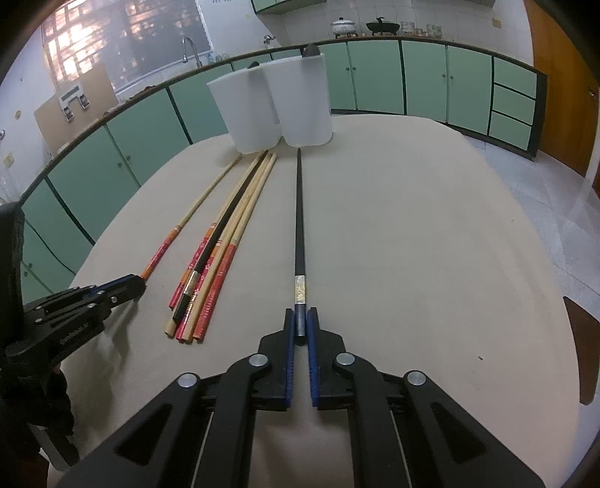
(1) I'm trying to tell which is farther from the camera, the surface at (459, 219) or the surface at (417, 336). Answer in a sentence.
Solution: The surface at (459, 219) is the more distant one.
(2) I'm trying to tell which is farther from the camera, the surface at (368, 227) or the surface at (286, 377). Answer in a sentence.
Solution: The surface at (368, 227) is the more distant one.
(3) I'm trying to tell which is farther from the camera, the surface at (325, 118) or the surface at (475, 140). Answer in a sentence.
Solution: The surface at (475, 140) is the more distant one.
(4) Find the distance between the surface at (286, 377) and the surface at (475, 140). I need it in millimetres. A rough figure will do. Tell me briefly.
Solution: Close to 2007 millimeters.
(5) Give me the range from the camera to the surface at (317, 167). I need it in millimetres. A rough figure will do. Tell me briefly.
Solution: Approximately 238 millimeters.
